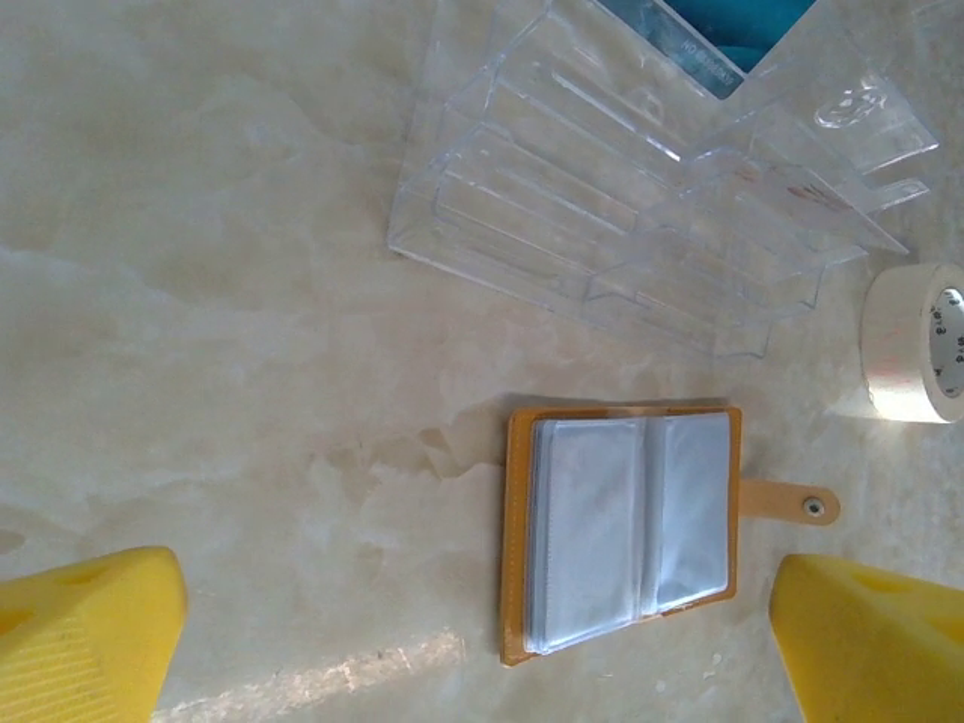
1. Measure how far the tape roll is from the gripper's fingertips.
I estimate 42.5 centimetres.
